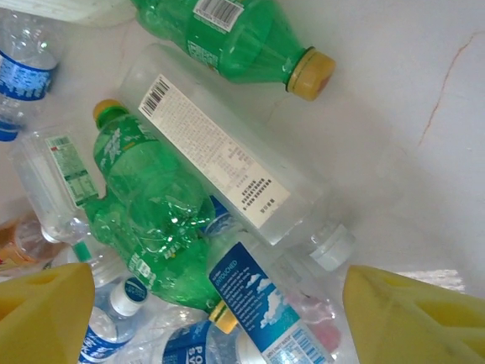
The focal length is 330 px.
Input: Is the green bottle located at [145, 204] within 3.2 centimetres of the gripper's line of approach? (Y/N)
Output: N.
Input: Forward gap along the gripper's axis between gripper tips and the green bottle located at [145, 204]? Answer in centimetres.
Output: About 11.7 centimetres.
